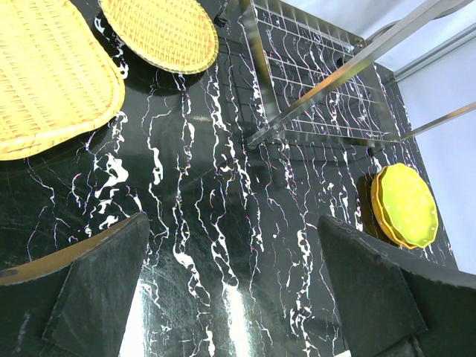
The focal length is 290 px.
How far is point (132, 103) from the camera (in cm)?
39.9
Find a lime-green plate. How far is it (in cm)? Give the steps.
Pixel: (409, 204)
Opposite edges: (390, 165), (426, 246)
Apparent size = sqrt((426 - 390)^2 + (246 - 165)^2) = 89 px
Real size: about 19.5 cm
Depth = focal length * real size / apparent size = 290 * 19.5 / 89 = 63.5 cm
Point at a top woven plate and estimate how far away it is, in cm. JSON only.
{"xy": [171, 33], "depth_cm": 44.9}
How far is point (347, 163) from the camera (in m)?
0.64
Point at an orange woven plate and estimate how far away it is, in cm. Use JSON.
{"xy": [62, 85], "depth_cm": 32.9}
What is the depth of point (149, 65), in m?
0.43
